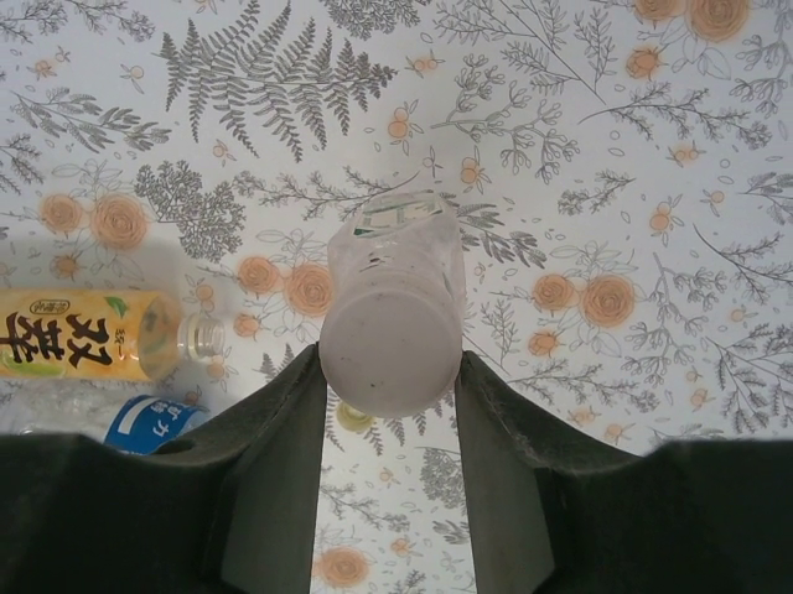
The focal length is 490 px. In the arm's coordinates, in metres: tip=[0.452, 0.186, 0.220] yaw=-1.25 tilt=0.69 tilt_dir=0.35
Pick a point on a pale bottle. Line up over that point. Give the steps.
Pale bottle: at (390, 309)
Where the gripper would land: (393, 357)
Gap right in the image ≈ 0.000 m
Gap up in the image ≈ 0.016 m
Image right, in the arm's axes = (cos(yaw), sin(yaw)) = (cos(-1.25), sin(-1.25)) = (0.315, -0.949)
Image up, in the arm's axes = (-sin(yaw), cos(yaw)) = (0.949, 0.315)
Move = gap right × image right + gap up × image up = 0.000 × (0.315, -0.949) + 0.016 × (0.949, 0.315) = (0.015, 0.005) m
Target = tip + move = (0.452, 0.186) + (0.015, 0.005) = (0.467, 0.191) m
Length of the move = √(0.015² + 0.005²) = 0.016 m
Lined up to begin with (within 0.02 m)? 0.016 < 0.02, so yes
